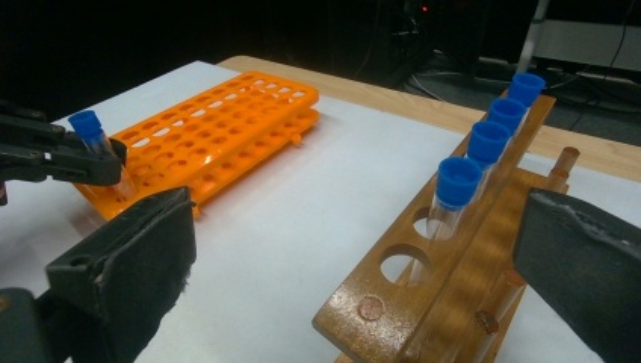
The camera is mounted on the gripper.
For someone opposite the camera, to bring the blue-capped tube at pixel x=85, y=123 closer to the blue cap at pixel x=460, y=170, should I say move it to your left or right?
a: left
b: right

a

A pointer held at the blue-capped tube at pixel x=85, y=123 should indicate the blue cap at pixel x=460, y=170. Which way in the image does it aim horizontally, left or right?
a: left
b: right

b

